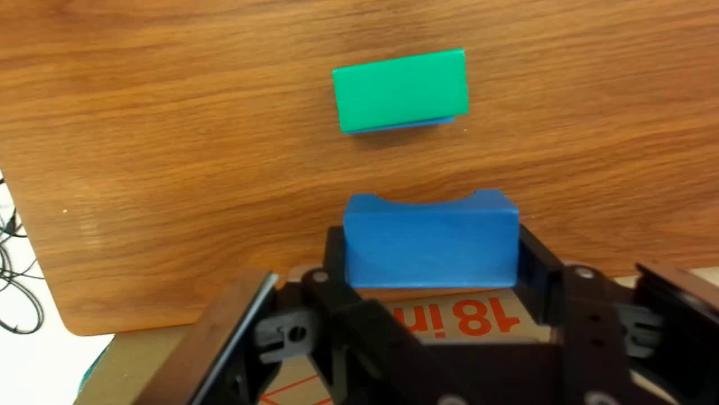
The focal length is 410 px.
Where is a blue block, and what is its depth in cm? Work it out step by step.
Position in the image: (442, 245)
Edges: (346, 240), (518, 238)
Apparent size = √((518 - 346)² + (240 - 238)²) = 172 px
Real size ≈ 6.2 cm
Depth = focal length · real size / apparent size = 410 · 6.2 / 172 = 14.8 cm
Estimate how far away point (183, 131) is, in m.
0.26
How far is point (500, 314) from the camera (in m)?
0.27
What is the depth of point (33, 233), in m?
0.29
